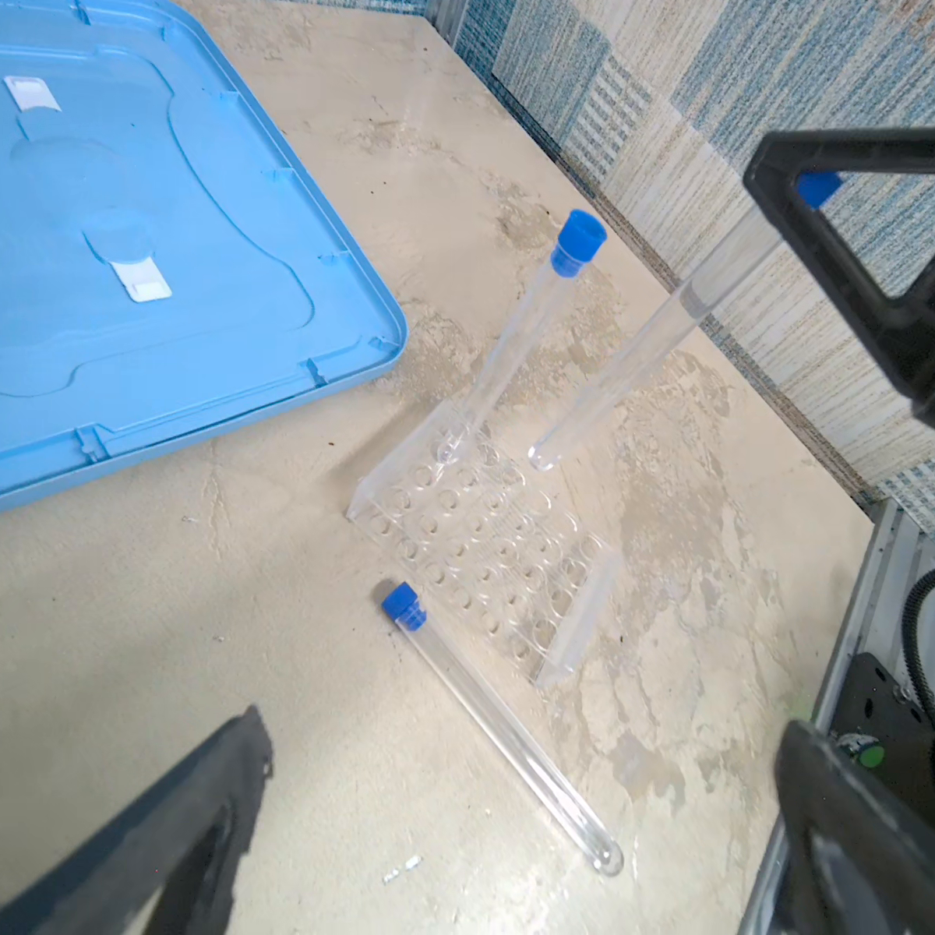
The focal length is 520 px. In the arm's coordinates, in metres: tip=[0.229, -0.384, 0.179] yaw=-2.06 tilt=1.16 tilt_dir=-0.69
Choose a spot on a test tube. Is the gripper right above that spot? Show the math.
Test tube: pixel (485, 706)
Spot straight below the gripper: (344, 823)
Offset right in the picture ≈ 0.058 m
Offset up in the picture ≈ 0.046 m
Picture right, in the arm's axes = (cos(yaw), sin(yaw)) = (cos(-2.06), sin(-2.06)) = (-0.470, -0.883)
Picture up, in the arm's axes = (-sin(yaw), cos(yaw)) = (0.883, -0.470)
Move = offset right * picture right + offset up * picture up = 0.058 * (-0.470, -0.883) + 0.046 * (0.883, -0.470) = (0.013, -0.073) m
Target = tip + move = (0.229, -0.384) + (0.013, -0.073) = (0.242, -0.457) m
Length of the move = sqrt(0.013^2 + (-0.073)^2) = 0.074 m
Lined up (within 0.02 m)? 0.074 >= 0.02, so no
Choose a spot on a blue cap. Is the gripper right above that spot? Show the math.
Blue cap: pixel (584, 235)
Spot straight below the gripper: (344, 823)
Offset right in the picture ≈ 0.025 m
Offset up in the picture ≈ 0.161 m
Picture right, in the arm's axes = (cos(yaw), sin(yaw)) = (cos(-2.06), sin(-2.06)) = (-0.470, -0.883)
Picture up, in the arm's axes = (-sin(yaw), cos(yaw)) = (0.883, -0.470)
Move = offset right * picture right + offset up * picture up = 0.025 * (-0.470, -0.883) + 0.161 * (0.883, -0.470) = (0.130, -0.098) m
Target = tip + move = (0.229, -0.384) + (0.130, -0.098) = (0.359, -0.482) m
Length of the move = sqrt(0.130^2 + (-0.098)^2) = 0.163 m
Lined up (within 0.02 m)? 0.163 >= 0.02, so no
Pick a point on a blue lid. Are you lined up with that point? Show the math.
Blue lid: pixel (91, 277)
Spot straight below the gripper: (344, 823)
Offset right in the picture ≈ -0.172 m
Offset up in the picture ≈ 0.213 m
Picture right, in the arm's axes = (cos(yaw), sin(yaw)) = (cos(-2.06), sin(-2.06)) = (-0.470, -0.883)
Picture up, in the arm's axes = (-sin(yaw), cos(yaw)) = (0.883, -0.470)
Move = offset right * picture right + offset up * picture up = -0.172 * (-0.470, -0.883) + 0.213 * (0.883, -0.470) = (0.269, 0.052) m
Target = tip + move = (0.229, -0.384) + (0.269, 0.052) = (0.498, -0.332) m
Length of the move = sqrt(0.269^2 + 0.052^2) = 0.274 m
Lined up (within 0.02 m)? 0.274 >= 0.02, so no
